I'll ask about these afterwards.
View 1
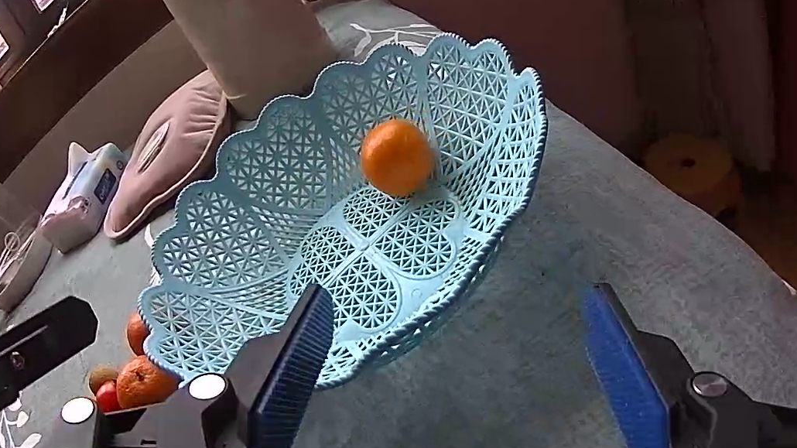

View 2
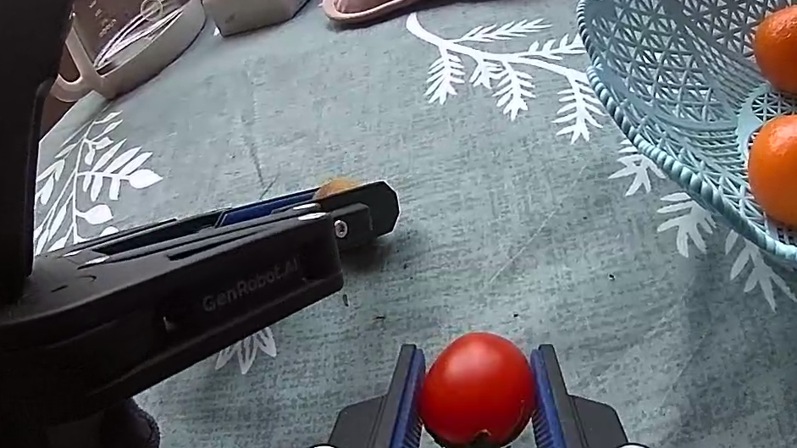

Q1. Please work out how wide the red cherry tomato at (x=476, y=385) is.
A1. Approximately 27 millimeters

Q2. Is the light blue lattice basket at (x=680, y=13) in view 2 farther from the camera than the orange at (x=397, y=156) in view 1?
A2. No

